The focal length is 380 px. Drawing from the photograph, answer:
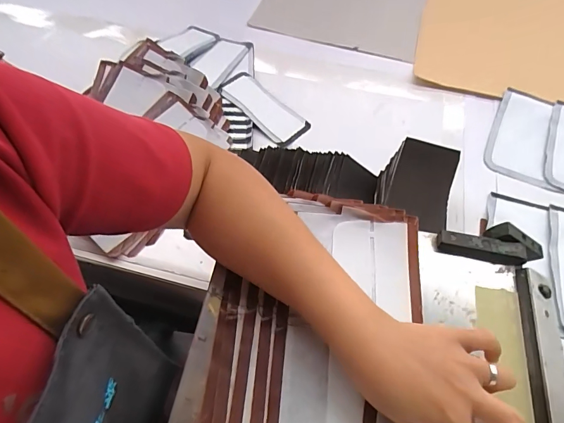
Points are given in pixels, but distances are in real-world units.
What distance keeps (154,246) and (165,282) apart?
0.183 ft

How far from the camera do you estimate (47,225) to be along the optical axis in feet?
0.687

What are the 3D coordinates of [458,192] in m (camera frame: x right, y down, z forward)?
(0.256, -0.028, 0.546)

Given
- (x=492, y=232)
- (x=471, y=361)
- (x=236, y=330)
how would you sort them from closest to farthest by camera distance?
(x=471, y=361), (x=236, y=330), (x=492, y=232)

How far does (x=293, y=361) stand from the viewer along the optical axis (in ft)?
0.991

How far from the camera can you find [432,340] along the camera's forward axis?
278 mm

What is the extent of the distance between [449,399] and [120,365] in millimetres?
227

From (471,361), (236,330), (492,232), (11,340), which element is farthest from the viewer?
(492,232)

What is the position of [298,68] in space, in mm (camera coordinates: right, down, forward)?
(36, -313, 824)

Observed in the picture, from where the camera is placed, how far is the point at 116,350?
0.255m

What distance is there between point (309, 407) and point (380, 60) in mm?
667

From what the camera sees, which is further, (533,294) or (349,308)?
(533,294)

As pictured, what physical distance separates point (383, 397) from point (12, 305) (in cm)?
23.6

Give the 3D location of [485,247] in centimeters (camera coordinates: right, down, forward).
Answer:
(19.5, 3.5, 36.1)

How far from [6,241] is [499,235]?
15.51 inches

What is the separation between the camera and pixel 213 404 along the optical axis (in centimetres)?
29.7

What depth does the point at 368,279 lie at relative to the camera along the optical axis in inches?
13.81

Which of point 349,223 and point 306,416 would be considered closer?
point 306,416

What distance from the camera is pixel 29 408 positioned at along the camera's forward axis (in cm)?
19.5

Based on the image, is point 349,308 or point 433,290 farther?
point 433,290

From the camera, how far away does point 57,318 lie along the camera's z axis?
212 millimetres

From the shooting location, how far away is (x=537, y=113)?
2.049 feet

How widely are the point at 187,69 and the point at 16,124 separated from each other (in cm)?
47.3
